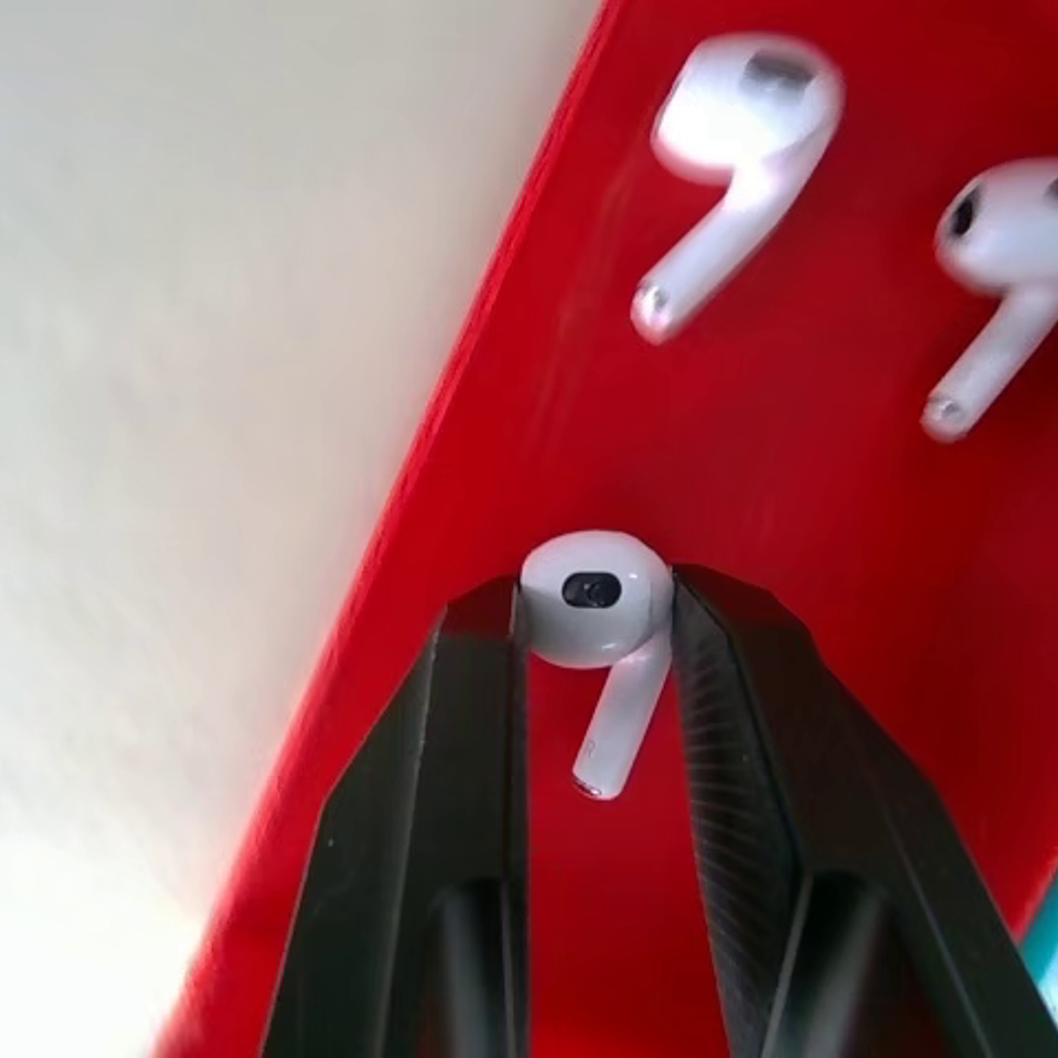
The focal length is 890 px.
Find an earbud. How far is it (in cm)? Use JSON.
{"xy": [602, 631], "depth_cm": 9.7}
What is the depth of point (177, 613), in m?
0.107
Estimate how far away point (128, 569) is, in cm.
10.6
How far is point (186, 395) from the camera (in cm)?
10.4
